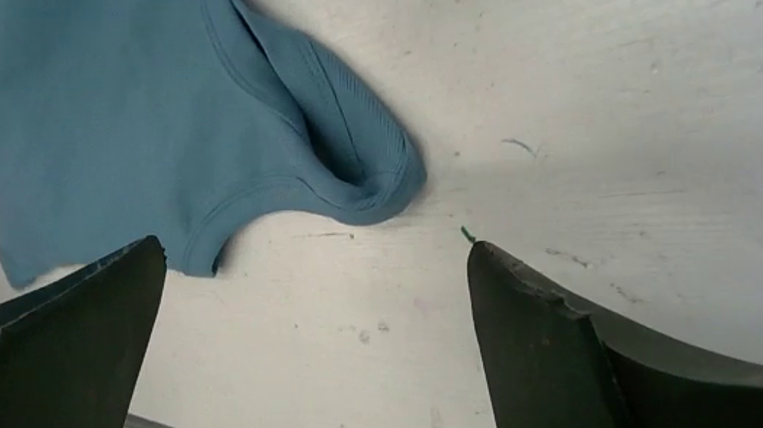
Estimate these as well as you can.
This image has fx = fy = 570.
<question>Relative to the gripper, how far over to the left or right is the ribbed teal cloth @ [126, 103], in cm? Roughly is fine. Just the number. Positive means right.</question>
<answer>-13</answer>
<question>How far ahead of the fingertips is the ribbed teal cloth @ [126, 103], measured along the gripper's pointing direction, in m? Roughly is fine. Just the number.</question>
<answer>0.18</answer>
